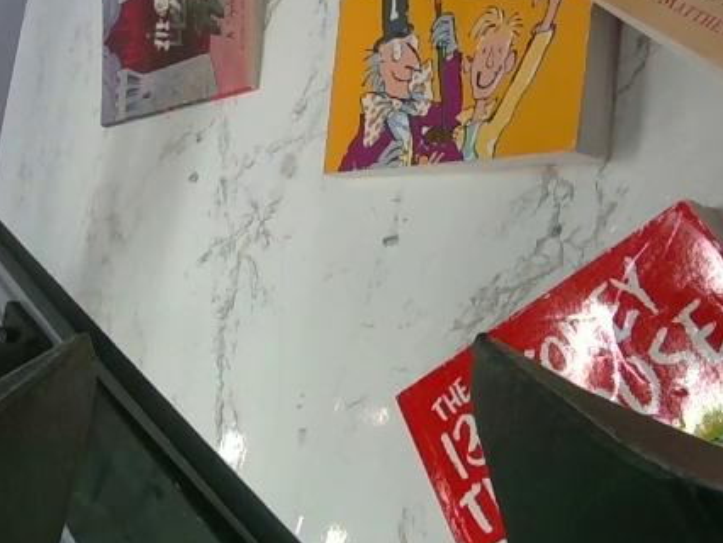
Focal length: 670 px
If the arm is centered on the red book at (x=659, y=328) and needs to be centered on the orange-edged book at (x=474, y=61), does it move right or left in the camera view?
left

Looking at a see-through print of this image from behind, is the orange-edged book at (x=474, y=61) to the left or right of the red book at (x=659, y=328)?
right

